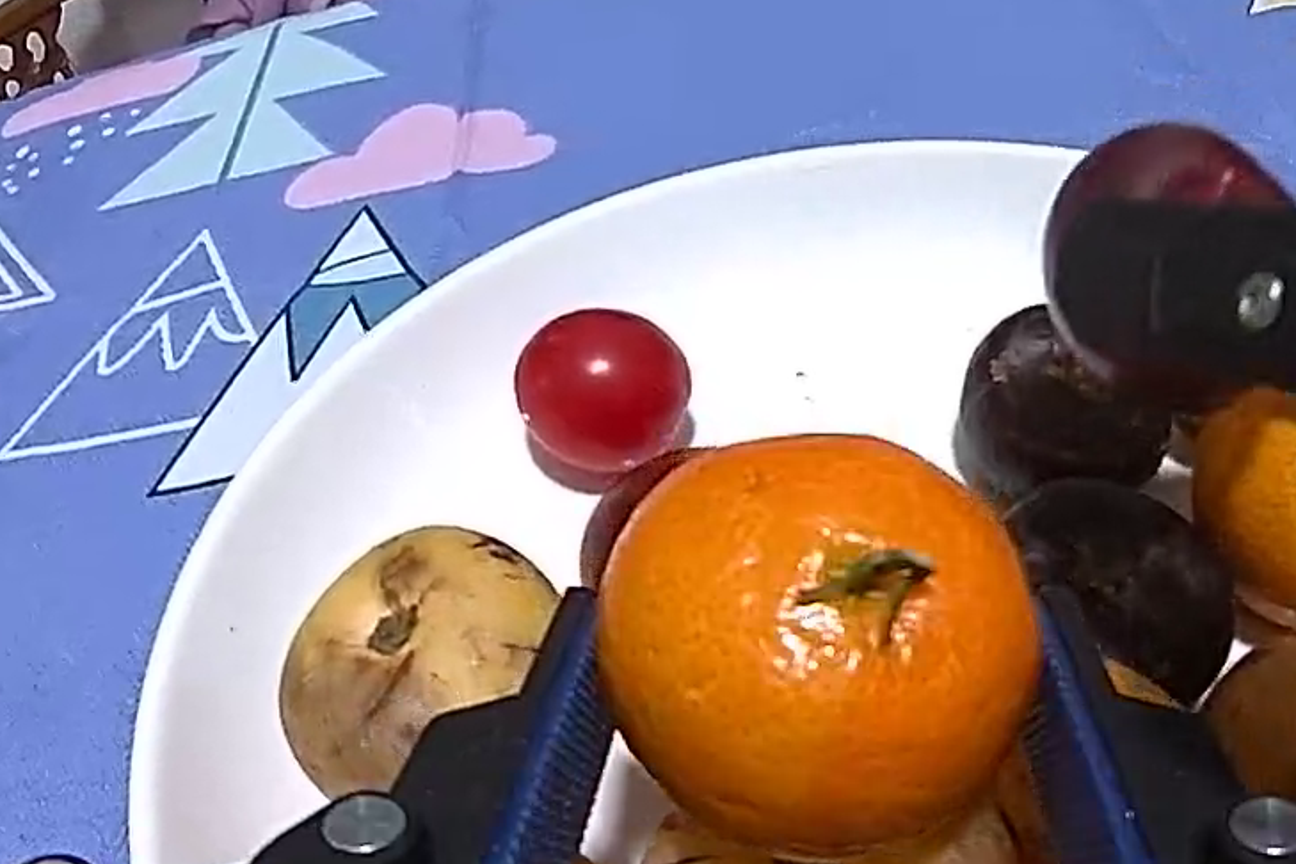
Given the white plate and the large orange near x=815, y=624, return the one farther from the camera.
Answer: the white plate
width of the large orange near x=815, y=624, in mm?
Answer: 42 millimetres
